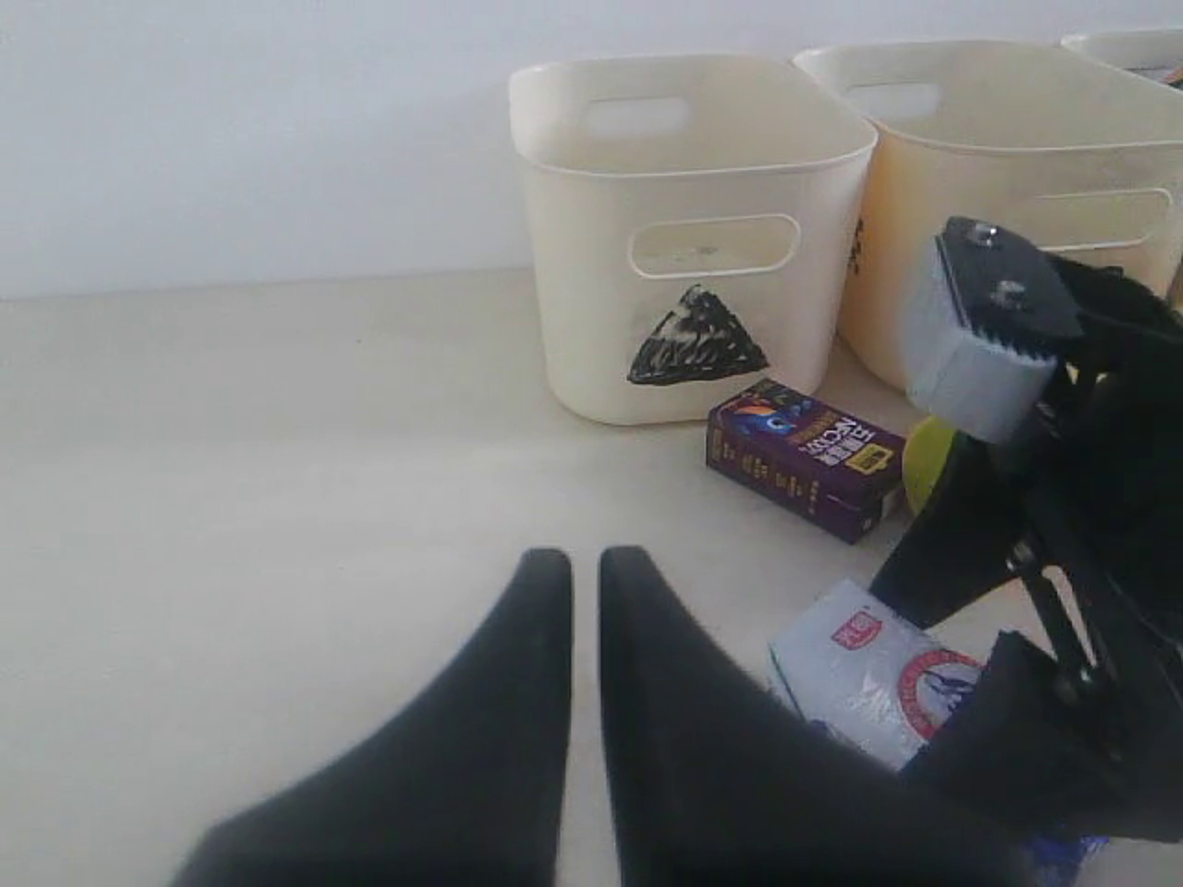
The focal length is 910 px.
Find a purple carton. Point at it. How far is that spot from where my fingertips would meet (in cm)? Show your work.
Where the fingertips would meet: at (600, 645), depth ≈ 12.0 cm
Purple carton: at (810, 457), depth ≈ 40.1 cm
Forward = object depth − fingertip depth = 40.1 − 12.0 = 28.1 cm
Right of the fingertips ≈ 9.6 cm
Down from the fingertips ≈ -0.8 cm
Straight-line distance = √(forward² + right² + down²) = √(28.1² + 9.6² + (-0.8)²) = 29.7 cm
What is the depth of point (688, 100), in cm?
62.1
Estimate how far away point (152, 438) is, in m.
0.49
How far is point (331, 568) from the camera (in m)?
0.40
